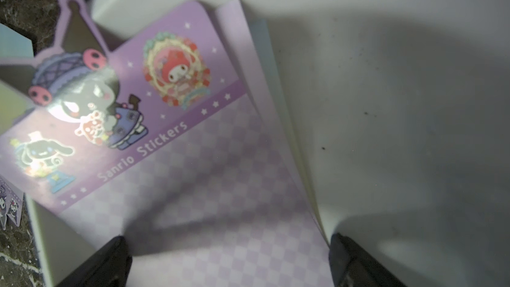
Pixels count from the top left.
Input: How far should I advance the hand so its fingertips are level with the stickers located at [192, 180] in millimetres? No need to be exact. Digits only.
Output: 8
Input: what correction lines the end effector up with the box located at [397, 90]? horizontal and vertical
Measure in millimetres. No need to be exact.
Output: right by 68; up by 63
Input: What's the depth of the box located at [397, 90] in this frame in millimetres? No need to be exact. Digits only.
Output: 83
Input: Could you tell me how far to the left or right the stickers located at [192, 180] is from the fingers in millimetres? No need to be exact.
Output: left by 16
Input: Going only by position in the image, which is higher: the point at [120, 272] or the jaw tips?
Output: the jaw tips
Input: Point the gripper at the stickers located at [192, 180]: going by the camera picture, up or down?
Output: up
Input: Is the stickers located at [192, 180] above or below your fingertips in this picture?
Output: above
